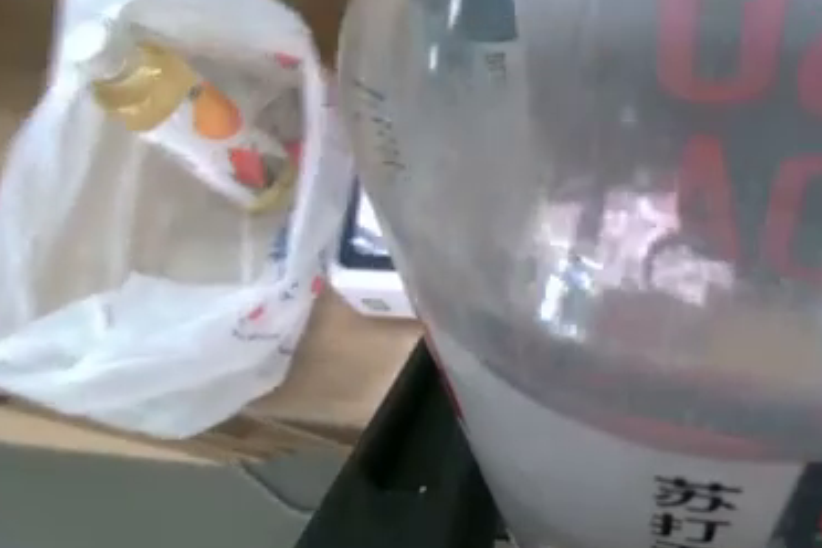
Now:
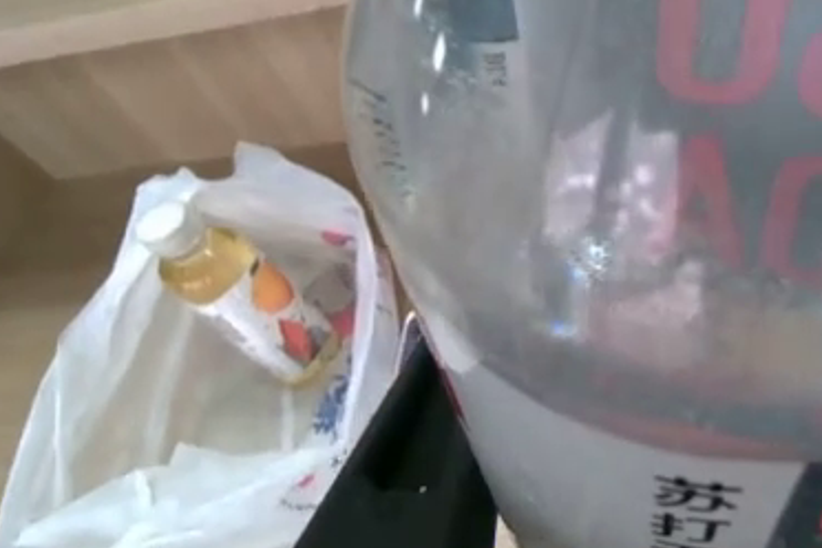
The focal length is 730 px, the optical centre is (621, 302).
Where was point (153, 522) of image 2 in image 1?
[110, 347]
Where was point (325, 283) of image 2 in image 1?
[281, 108]
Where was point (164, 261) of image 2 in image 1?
[97, 83]
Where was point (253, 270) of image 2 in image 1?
[193, 95]
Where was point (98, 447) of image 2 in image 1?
[59, 267]
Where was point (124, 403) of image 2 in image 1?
[82, 224]
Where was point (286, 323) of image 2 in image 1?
[235, 151]
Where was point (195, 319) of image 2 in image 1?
[142, 143]
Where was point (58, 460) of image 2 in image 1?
[19, 281]
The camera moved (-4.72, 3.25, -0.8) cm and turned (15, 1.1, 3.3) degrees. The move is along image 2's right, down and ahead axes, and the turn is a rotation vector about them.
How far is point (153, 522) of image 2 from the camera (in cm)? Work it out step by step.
Same point in image 1: (110, 347)
Lens distortion: small
Without the rotation = (110, 347) rotated by (-15, -1.1, -3.3) degrees = (67, 582)
Parallax in x = 67 - 153 = -86 px
Pixels from centre = 67 - 621 = -554 px
Depth = (focal length * move right - pixels from centre * move ahead) / parallax = (730 * (-4.72) - (-554) * (-0.8)) / (-86) = (-3445.6 - 443.2) / (-86) = -3888.8 / (-86) = 45.2 cm
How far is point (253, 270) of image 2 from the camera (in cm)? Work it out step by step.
Same point in image 1: (193, 95)
Lens distortion: small
Without the rotation = (193, 95) rotated by (-15, -1.1, -3.3) degrees = (183, 315)
Parallax in x = 183 - 253 = -70 px
Pixels from centre = 183 - 621 = -438 px
Depth = (focal length * move right - pixels from centre * move ahead) / parallax = (730 * (-4.72) - (-438) * (-0.8)) / (-70) = (-3445.6 - 350.4) / (-70) = -3796 / (-70) = 54.2 cm
